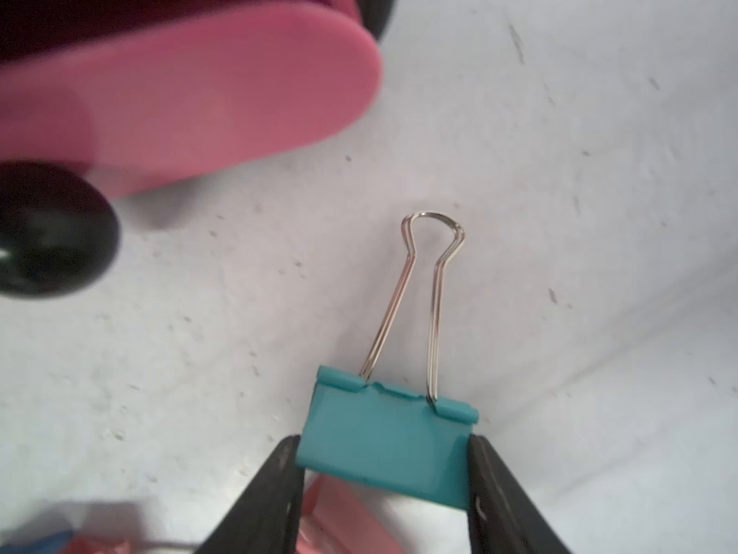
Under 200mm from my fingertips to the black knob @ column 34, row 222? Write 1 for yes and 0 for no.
1

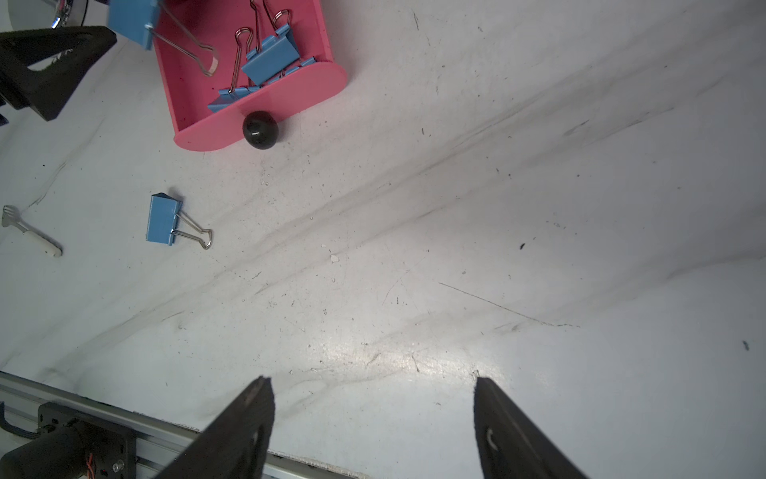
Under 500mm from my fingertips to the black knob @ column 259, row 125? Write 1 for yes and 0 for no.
1

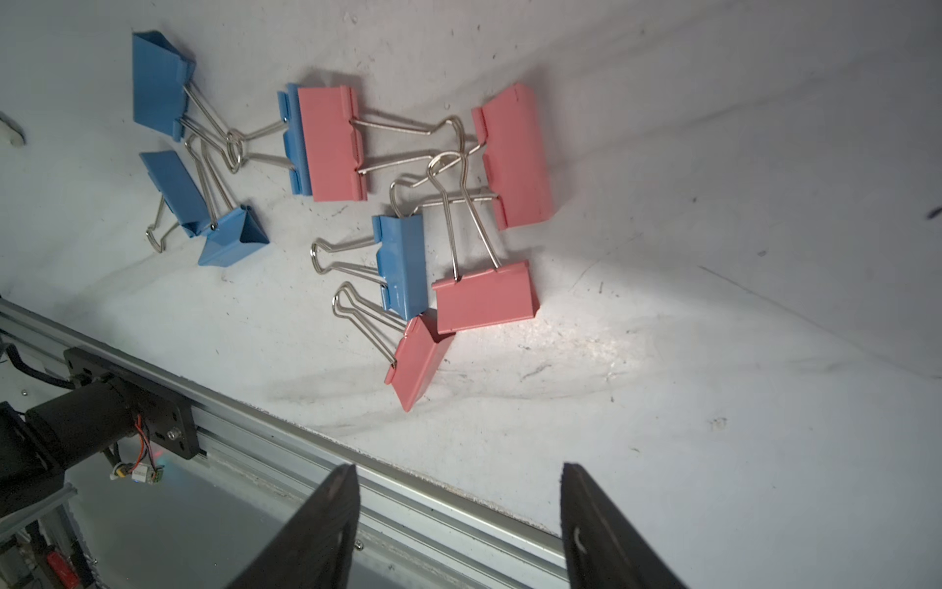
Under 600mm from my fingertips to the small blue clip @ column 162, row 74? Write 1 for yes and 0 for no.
1

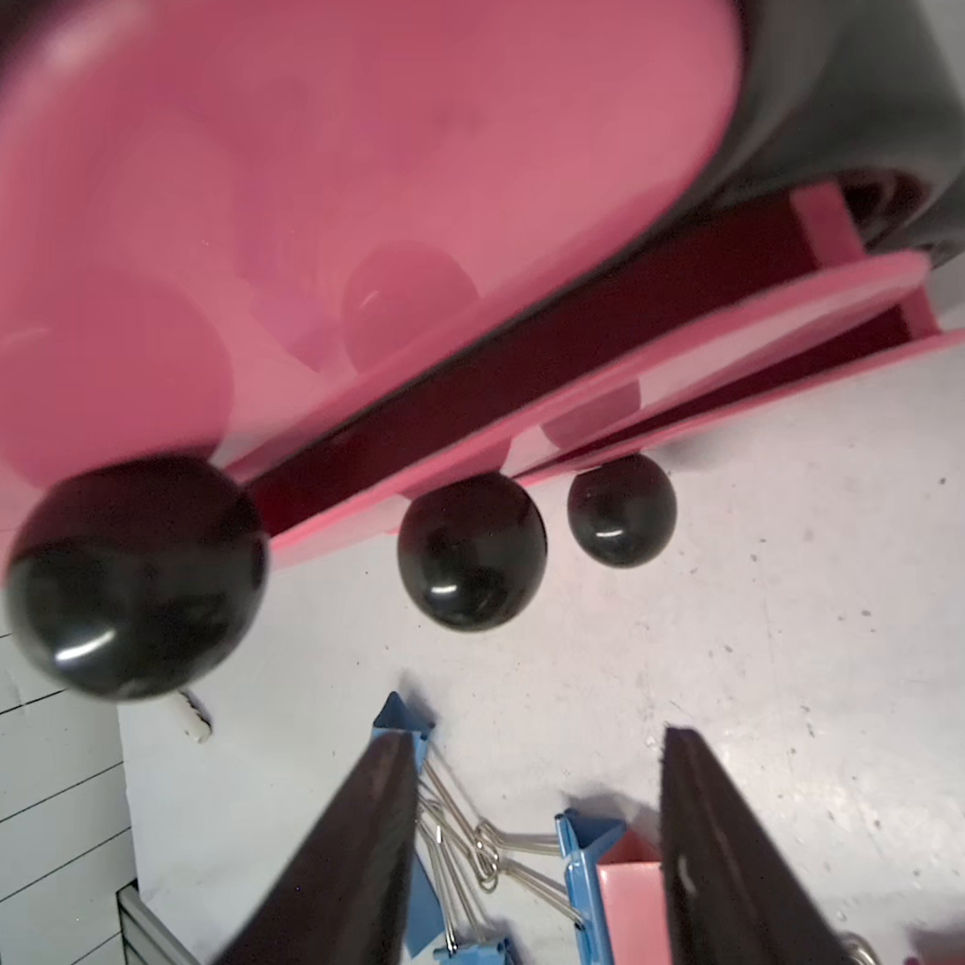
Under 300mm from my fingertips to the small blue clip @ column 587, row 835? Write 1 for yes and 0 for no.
1

